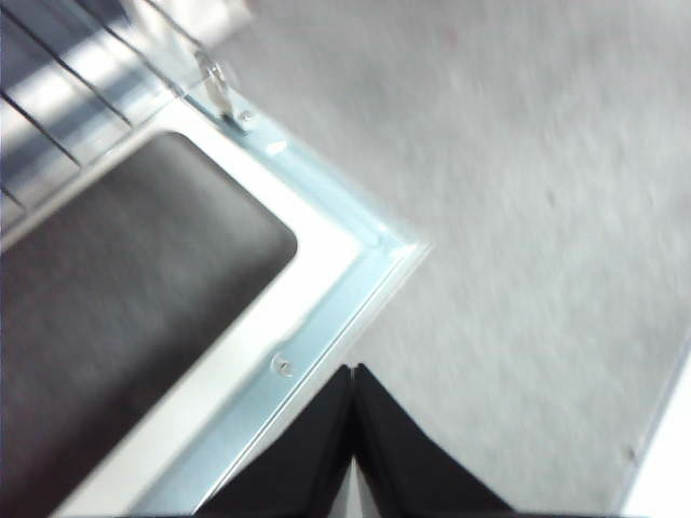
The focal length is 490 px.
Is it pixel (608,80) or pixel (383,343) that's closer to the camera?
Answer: pixel (383,343)
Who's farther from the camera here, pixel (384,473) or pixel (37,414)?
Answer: pixel (37,414)
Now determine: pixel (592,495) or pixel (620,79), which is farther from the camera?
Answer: pixel (620,79)
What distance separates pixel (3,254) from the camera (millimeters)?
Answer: 233 millimetres
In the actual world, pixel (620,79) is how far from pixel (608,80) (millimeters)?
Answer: 12 millimetres
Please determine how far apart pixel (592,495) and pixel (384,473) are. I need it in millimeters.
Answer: 257 millimetres
